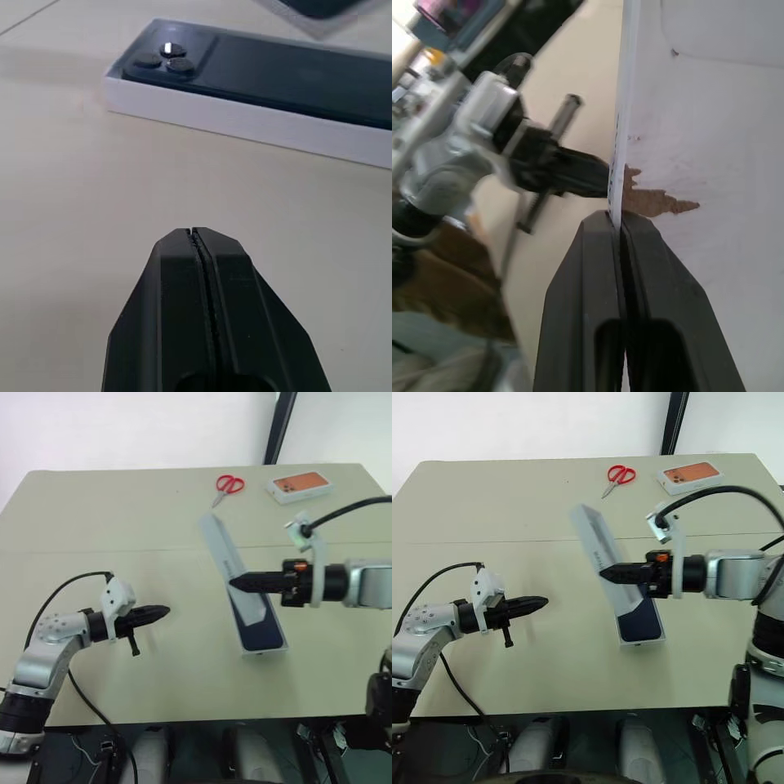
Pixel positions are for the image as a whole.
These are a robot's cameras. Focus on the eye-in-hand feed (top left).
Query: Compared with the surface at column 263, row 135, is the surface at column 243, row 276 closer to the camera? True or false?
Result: True
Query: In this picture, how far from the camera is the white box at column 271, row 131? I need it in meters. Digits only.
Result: 0.216
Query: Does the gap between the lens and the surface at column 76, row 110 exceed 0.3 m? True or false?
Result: False
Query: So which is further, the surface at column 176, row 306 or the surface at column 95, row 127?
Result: surface at column 95, row 127
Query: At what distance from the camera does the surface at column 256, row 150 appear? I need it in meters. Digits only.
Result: 0.224
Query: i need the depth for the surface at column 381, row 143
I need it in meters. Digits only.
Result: 0.208
